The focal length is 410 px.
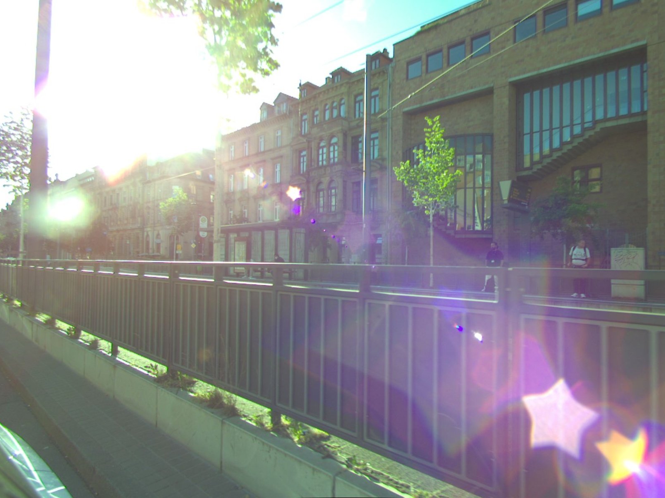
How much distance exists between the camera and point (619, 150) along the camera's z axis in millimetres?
24957

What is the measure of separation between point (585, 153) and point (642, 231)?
5897 millimetres

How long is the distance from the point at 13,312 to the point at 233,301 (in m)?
5.14

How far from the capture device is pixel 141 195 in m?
67.9

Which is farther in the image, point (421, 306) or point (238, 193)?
point (238, 193)

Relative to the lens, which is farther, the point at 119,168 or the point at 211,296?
the point at 119,168

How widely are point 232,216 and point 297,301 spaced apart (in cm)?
3098

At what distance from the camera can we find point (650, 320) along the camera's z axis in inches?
345

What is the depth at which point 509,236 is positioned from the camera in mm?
26268

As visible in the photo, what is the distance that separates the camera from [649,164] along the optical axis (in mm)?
20992

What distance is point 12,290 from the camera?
9506mm

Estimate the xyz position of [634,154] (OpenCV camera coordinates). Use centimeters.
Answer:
(1839, -560, 2440)

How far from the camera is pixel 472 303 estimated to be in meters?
11.7

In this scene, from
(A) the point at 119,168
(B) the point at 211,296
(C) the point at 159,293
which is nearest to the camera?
(B) the point at 211,296

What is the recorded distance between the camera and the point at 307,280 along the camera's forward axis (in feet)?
66.7

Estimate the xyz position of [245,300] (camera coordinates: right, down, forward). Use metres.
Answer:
(-2.69, 1.55, 13.01)

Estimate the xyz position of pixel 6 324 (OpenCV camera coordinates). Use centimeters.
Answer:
(-661, 148, 873)

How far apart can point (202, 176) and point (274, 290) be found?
172 feet

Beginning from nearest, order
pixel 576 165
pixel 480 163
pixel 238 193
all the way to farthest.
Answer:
1. pixel 576 165
2. pixel 480 163
3. pixel 238 193

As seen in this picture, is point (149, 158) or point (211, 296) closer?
point (211, 296)

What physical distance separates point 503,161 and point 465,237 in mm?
5352

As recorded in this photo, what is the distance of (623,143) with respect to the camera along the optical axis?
81.5 ft

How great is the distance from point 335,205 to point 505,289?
23.5 metres
